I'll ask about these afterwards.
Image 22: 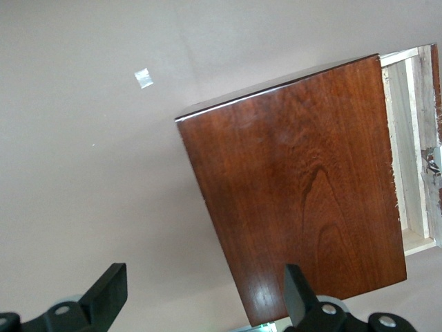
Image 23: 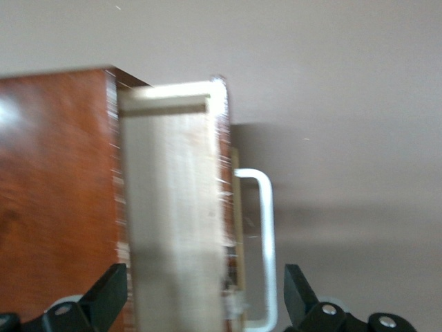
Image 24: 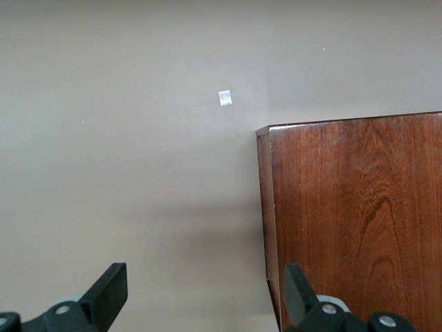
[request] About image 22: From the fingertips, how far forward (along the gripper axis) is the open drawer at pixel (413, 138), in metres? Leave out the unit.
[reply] 0.243
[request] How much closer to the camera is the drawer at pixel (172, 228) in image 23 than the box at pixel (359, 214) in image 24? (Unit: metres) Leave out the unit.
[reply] 0.118
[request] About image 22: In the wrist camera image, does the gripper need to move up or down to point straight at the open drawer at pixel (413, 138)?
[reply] up
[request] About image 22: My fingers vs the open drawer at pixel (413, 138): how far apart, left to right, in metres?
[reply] right by 0.296
